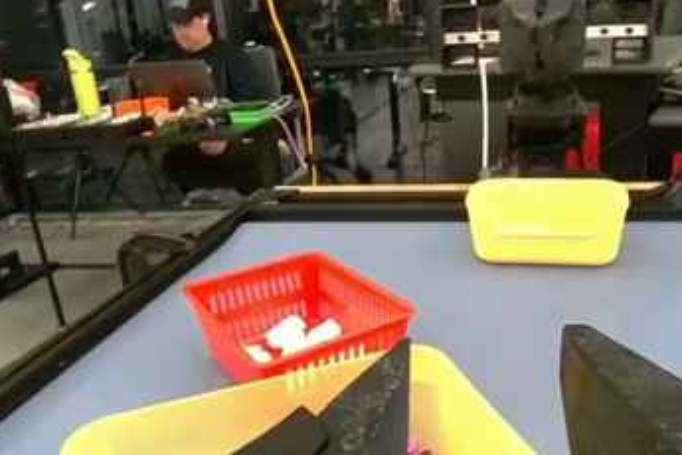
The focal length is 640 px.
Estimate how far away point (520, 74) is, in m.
0.539
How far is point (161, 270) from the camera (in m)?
0.618
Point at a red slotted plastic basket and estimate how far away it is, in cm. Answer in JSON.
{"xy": [303, 283], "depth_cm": 52.6}
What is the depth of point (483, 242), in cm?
62.1
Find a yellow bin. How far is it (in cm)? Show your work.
Location: (546, 220)
Edges: (469, 221), (623, 221)
Span in the image = 623 - 469 = 154 px
Real span ≈ 14.3 cm
Depth = focal length × real span / span in the image = 640 × 14.3 / 154 = 59.4 cm
